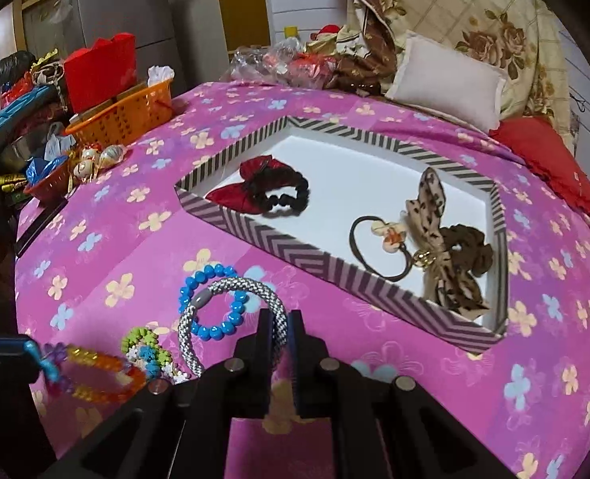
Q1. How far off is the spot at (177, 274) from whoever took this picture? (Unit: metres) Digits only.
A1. 0.203

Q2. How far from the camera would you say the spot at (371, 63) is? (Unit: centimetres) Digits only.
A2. 66.7

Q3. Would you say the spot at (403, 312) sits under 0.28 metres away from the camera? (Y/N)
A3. Y

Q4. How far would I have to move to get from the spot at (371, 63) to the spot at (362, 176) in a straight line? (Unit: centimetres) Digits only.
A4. 68.8

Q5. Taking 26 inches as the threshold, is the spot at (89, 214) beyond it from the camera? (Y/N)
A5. N

